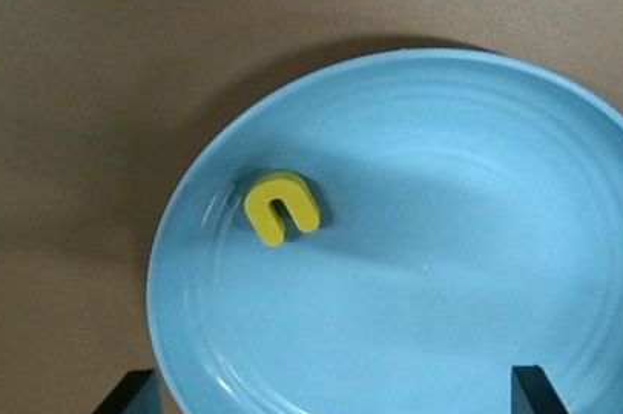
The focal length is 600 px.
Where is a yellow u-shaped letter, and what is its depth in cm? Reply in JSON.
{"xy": [284, 206], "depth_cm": 21.8}
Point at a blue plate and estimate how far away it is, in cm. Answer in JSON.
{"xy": [559, 249], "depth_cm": 23.0}
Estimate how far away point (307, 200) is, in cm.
21.2
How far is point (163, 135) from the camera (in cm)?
21.1
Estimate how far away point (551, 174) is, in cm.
21.8
